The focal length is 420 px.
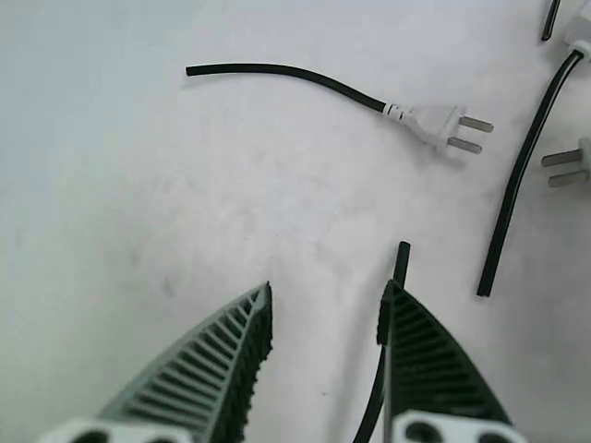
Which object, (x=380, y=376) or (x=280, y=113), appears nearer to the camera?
(x=380, y=376)

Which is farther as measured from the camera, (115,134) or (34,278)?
(115,134)

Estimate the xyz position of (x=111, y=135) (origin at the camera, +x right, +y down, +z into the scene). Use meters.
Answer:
(-0.117, -0.055, 0.267)

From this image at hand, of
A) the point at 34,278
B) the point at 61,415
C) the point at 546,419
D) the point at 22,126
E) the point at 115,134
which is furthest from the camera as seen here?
the point at 22,126

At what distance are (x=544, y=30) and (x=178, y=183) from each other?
0.22 meters

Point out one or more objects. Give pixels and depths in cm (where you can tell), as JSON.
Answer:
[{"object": "edge plug", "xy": [564, 159], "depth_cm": 19.0}, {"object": "long cord", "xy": [517, 176]}]

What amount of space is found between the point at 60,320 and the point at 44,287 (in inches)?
0.95

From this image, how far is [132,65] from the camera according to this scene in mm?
288

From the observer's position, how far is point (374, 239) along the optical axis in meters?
0.20

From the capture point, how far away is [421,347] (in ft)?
0.34

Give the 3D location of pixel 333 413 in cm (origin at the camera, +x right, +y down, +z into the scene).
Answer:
(1.6, 8.1, 17.5)

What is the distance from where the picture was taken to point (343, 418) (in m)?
0.17

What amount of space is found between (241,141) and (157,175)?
54mm

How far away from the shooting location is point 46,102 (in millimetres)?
293

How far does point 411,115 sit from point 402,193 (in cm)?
4.0

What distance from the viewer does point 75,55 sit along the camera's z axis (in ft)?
1.00

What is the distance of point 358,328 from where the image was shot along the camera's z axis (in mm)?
187

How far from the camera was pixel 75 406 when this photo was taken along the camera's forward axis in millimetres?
202
